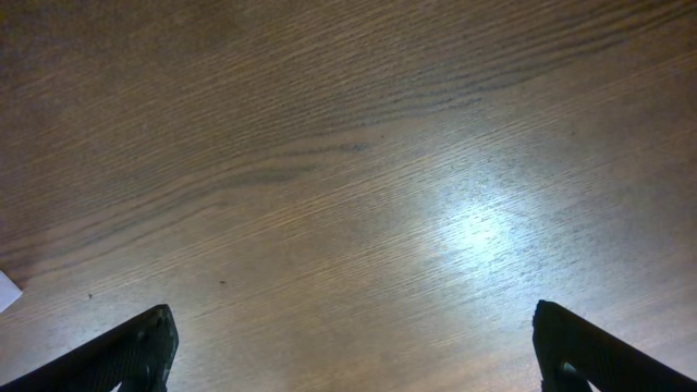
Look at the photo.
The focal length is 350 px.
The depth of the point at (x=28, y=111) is 20 centimeters.
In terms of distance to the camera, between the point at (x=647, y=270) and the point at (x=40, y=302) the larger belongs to the point at (x=647, y=270).
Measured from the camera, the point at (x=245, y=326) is 27 centimeters away.
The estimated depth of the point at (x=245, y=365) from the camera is 28 centimeters.
